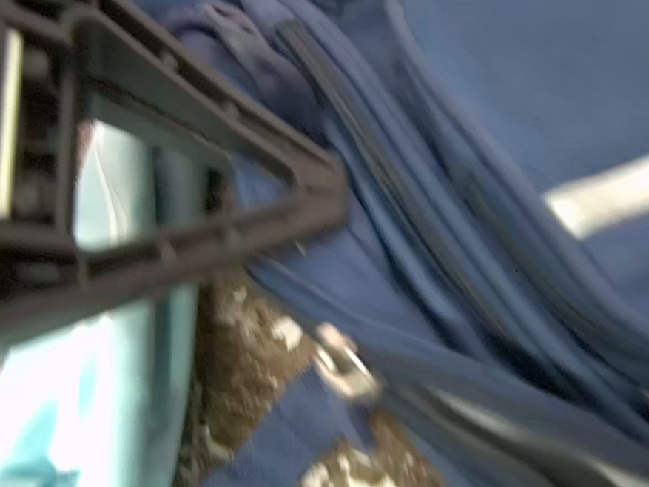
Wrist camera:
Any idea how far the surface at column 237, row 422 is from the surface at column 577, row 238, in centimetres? roughly 16.4 centimetres
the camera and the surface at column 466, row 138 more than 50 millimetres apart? yep
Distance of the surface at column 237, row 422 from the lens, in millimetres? I'd estimate 220 millimetres.
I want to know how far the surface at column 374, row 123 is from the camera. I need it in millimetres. Looks like 133 millimetres.
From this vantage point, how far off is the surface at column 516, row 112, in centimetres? It's about 12.8 centimetres away.
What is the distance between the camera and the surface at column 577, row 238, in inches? The camera is 4.3 inches from the surface at column 577, row 238.
